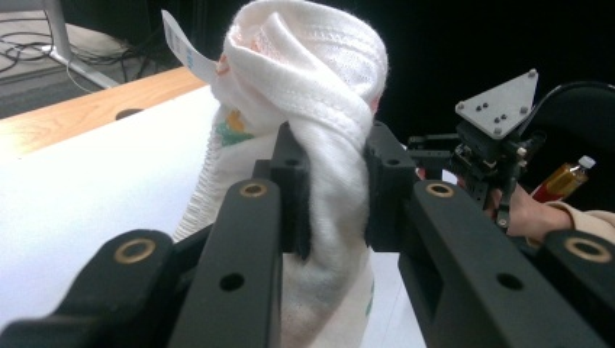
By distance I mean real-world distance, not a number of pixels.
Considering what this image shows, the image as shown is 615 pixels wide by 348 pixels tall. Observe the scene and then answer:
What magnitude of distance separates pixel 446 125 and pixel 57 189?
93.5cm

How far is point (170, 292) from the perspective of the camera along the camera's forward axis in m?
0.061

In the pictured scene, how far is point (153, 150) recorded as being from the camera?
0.374 metres

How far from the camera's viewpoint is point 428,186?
8.1 cm

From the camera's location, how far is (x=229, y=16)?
1.337 meters

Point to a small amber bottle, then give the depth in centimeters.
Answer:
[562, 177], 89.1 centimeters

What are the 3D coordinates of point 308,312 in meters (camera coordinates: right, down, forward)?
(0.000, 0.042, 0.096)

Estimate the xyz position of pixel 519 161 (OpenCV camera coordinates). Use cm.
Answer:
(18.9, -1.1, 27.9)

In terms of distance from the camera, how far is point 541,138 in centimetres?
28.1

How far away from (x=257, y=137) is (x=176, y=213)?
237mm

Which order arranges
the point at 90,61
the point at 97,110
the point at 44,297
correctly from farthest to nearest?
1. the point at 90,61
2. the point at 97,110
3. the point at 44,297

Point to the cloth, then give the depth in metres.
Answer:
(319, 122), 0.094 metres

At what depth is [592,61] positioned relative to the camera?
0.849 m

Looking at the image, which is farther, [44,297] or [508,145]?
[508,145]

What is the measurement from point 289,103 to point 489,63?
95.7cm

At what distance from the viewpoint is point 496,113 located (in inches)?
11.00

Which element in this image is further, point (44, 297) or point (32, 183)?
point (32, 183)

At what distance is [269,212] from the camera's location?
0.230 ft

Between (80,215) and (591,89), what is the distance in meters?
1.176
